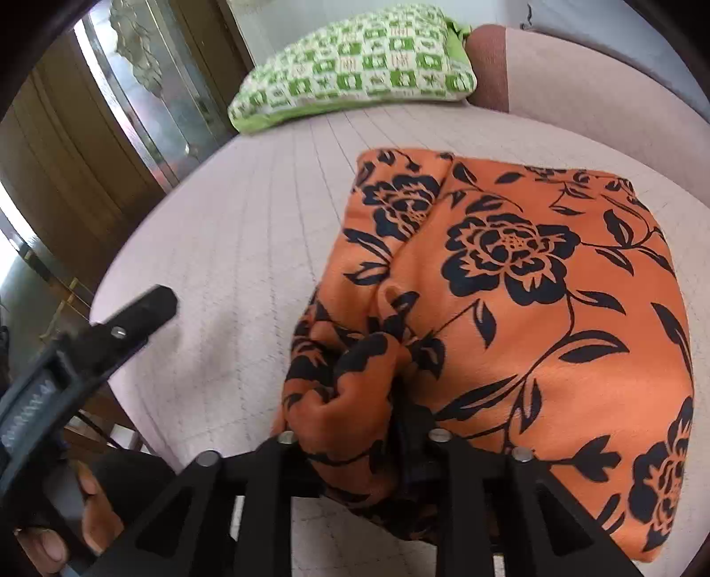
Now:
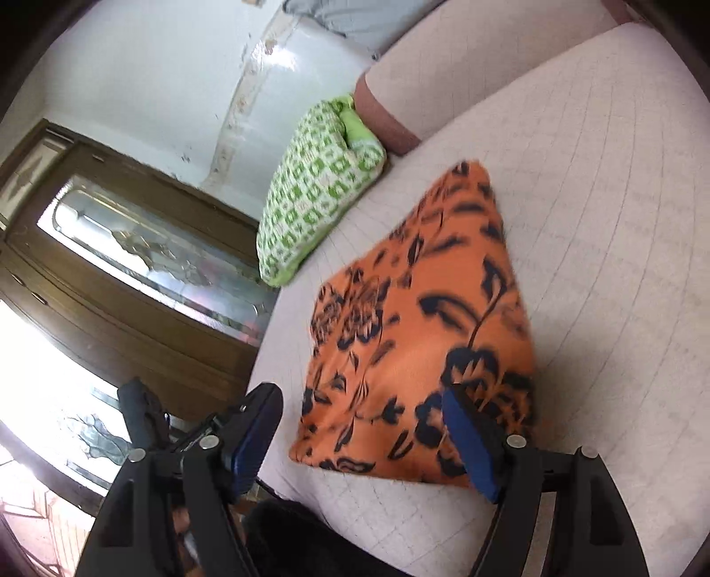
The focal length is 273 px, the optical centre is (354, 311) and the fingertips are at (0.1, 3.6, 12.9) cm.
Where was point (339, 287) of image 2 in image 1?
[428, 167]
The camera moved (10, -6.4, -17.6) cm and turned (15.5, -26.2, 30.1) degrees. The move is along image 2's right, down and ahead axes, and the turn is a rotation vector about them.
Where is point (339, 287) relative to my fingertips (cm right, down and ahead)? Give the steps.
Match in image 1: (428, 167)
Lens distortion: significant, but it mostly cancels in the depth
Corrected for the turn = (428, 167) rotated by (-15.5, 26.2, -30.1) degrees = (488, 182)
Disparity in x = 488 - 339 = 149 px
Pixels from centre = 488 - 354 = 134 px
Depth = (focal length * move right - pixels from centre * move ahead) / disparity = (273 * 10 - 134 * (-17.6)) / 149 = (2730 - (-2358.4)) / 149 = 5088.4 / 149 = 34.2 cm
Right of the camera = (x - centre x) * depth / focal length = (339 - 354) * 34.2 / 273 = -1.9 cm
Down from the camera = (y - centre y) * depth / focal length = (287 - 311) * 34.2 / 273 = -3.0 cm
From the fingertips = (right, down, depth) - fingertips = (-1.9, -3.0, 34.2) - (0.1, 3.6, 12.9) = (-2.0, -6.6, 21.3) cm
Between the fingers? no
